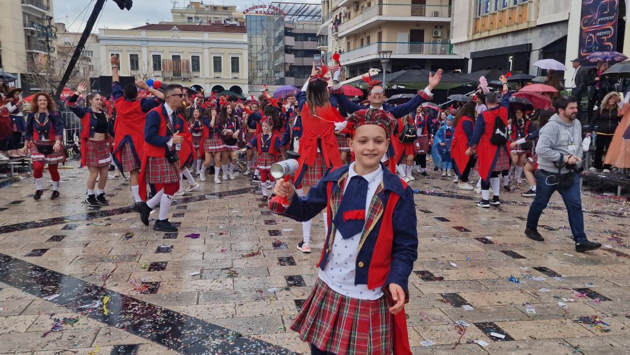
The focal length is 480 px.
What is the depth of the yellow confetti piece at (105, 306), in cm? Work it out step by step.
Edge pixels: (107, 295), (104, 315)
True size ≈ 16.7 cm
Size in pixels = √((107 - 104)² + (315 - 295)²) = 20 px
Distance from the camera = focal length × true size / size in pixels = 480 × 16.7 / 20 = 400.8 cm
